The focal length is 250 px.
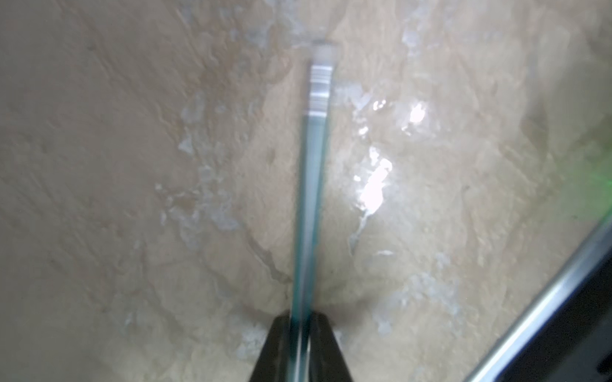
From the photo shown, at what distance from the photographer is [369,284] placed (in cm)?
8.6

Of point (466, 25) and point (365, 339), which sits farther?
point (365, 339)

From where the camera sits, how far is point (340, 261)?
0.084 meters

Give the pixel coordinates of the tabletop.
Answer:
(112,163)

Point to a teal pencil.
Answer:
[309, 186]

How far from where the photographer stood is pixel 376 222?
0.266 ft

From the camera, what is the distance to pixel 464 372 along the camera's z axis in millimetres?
97

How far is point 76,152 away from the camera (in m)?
0.075

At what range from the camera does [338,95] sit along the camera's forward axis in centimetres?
7.2

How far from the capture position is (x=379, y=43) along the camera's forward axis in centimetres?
6.9

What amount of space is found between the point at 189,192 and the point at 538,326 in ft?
0.433

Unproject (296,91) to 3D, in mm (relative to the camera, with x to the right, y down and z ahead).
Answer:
(-3, -27, 71)

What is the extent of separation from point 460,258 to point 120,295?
0.391 feet

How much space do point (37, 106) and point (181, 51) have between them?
0.151ft

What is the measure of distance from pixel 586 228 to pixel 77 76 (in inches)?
6.48

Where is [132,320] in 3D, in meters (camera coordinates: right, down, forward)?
(-0.063, 0.044, 0.090)

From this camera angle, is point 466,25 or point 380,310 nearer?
point 466,25

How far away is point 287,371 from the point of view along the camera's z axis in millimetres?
74
